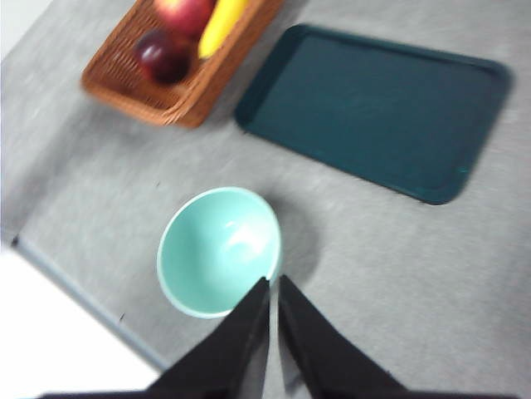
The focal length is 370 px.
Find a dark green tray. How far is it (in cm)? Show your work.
Pixel: (377, 107)
Edges: (267, 58), (486, 142)
Span in pixels = √((486 − 267)² + (142 − 58)²) = 235 px
Actual span ≈ 27.0 cm
Distance from the camera = focal length × actual span / span in pixels = 370 × 27.0 / 235 = 42.5 cm
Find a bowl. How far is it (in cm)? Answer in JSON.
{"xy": [221, 250], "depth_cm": 39.3}
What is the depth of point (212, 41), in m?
0.45
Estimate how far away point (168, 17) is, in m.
0.49
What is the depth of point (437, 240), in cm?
33.0
